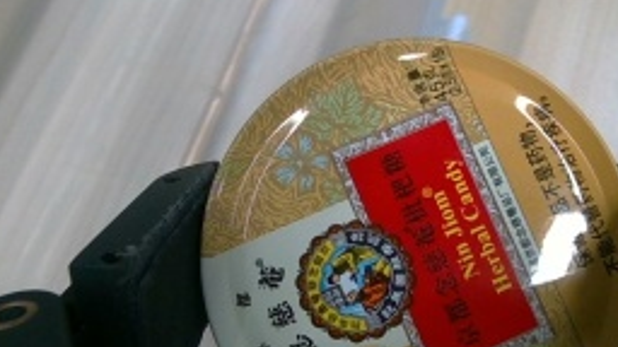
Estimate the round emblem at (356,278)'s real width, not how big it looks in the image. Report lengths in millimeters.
Just about 16 millimeters.

